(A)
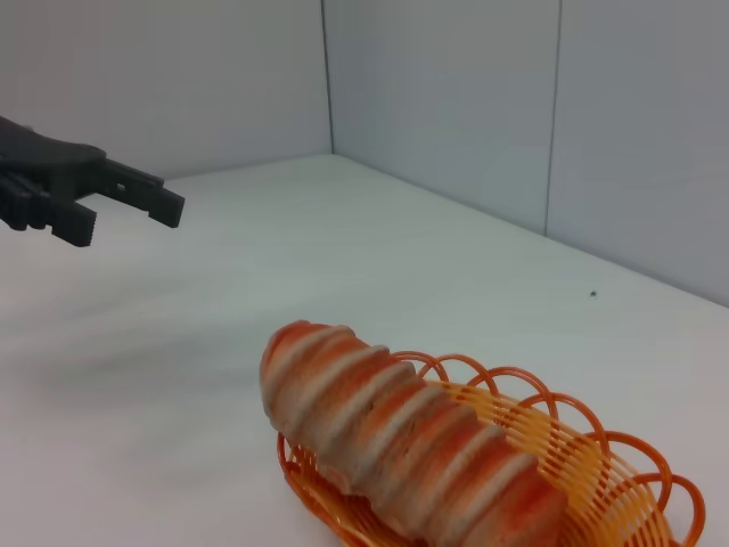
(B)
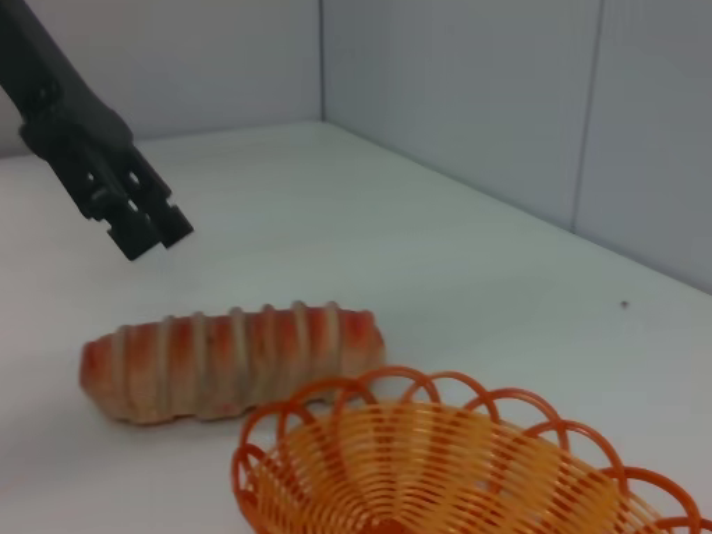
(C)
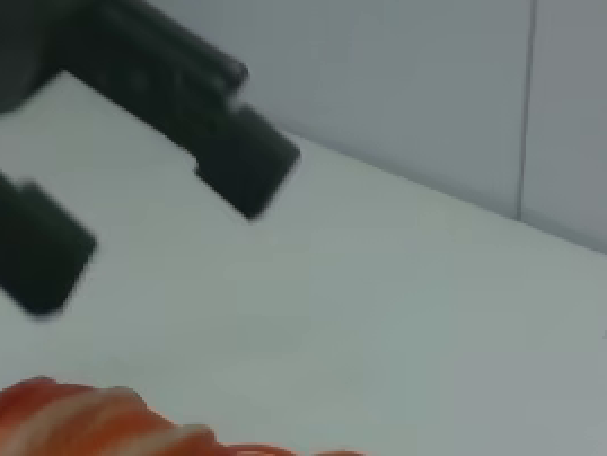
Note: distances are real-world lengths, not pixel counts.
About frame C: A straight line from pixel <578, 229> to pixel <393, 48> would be 14.0 cm long.
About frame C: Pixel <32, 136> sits 79.9 cm from the camera.
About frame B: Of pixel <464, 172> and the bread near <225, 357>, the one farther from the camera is pixel <464, 172>.
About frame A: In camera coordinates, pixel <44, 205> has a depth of 36.3 cm.
